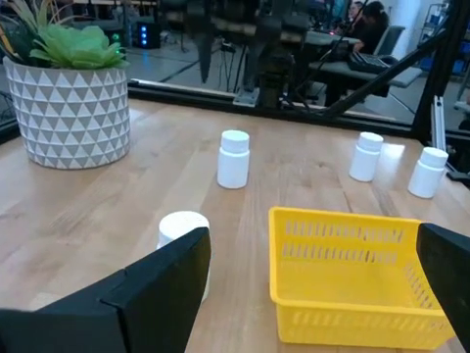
<question>To set a cup down as far from the yellow basket at 331,307 as possible, which side of the image should it go on, right or left?</question>
<answer>left</answer>
<question>If a crop mistakenly cut the part of the yellow basket at 331,307 out of the photo, which half was removed, left or right?</question>
<answer>right</answer>
